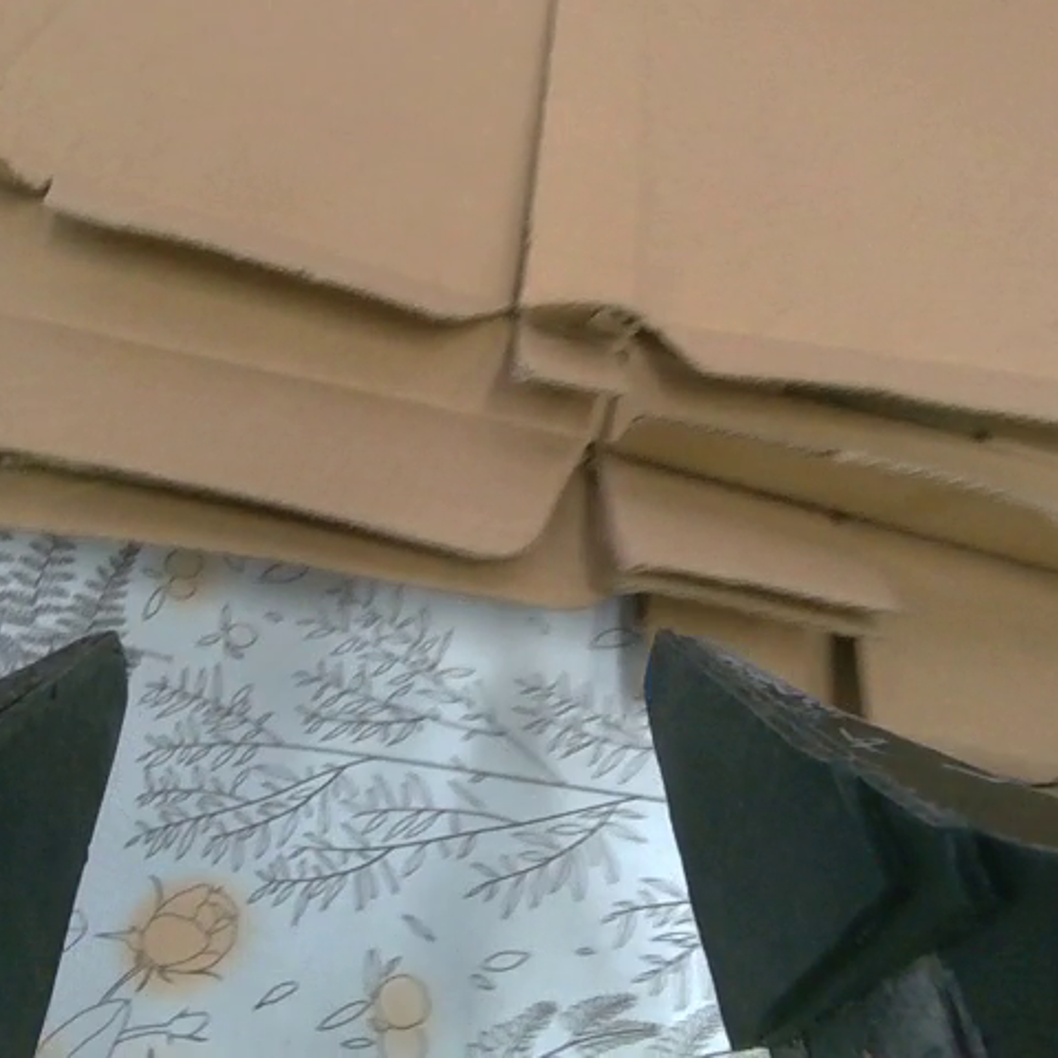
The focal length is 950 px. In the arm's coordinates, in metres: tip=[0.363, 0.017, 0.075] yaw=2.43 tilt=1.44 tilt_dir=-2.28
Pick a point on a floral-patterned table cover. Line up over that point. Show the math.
Floral-patterned table cover: at (384, 882)
Where the gripper would land: (371, 786)
Error right in the image ≈ 0.004 m
Error up in the image ≈ -0.019 m
Image right, in the arm's axes = (cos(yaw), sin(yaw)) = (cos(2.43), sin(2.43)) = (-0.757, 0.653)
Image up, in the arm's axes = (-sin(yaw), cos(yaw)) = (-0.653, -0.757)
Move = error right × image right + error up × image up = 0.004 × (-0.757, 0.653) + (-0.019) × (-0.653, -0.757) = (0.009, 0.017) m
Target = tip + move = (0.363, 0.017) + (0.009, 0.017) = (0.372, 0.034) m
Distance to move = √(0.009² + 0.017²) = 0.019 m
Lined up already (within 0.02 m)? 0.019 < 0.02, so yes
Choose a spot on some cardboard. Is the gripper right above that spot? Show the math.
Cardboard: at (300, 133)
Where the gripper would land: (371, 786)
Error right in the image ≈ -0.023 m
Error up in the image ≈ 0.173 m
Image right, in the arm's axes = (cos(yaw), sin(yaw)) = (cos(2.43), sin(2.43)) = (-0.757, 0.653)
Image up, in the arm's axes = (-sin(yaw), cos(yaw)) = (-0.653, -0.757)
Move = error right × image right + error up × image up = -0.023 × (-0.757, 0.653) + 0.173 × (-0.653, -0.757) = (-0.096, -0.146) m
Target = tip + move = (0.363, 0.017) + (-0.096, -0.146) = (0.267, -0.129) m
Distance to move = √((-0.096)² + (-0.146)²) = 0.175 m
Lined up (within 0.02 m)? 0.175 ≥ 0.02, so no
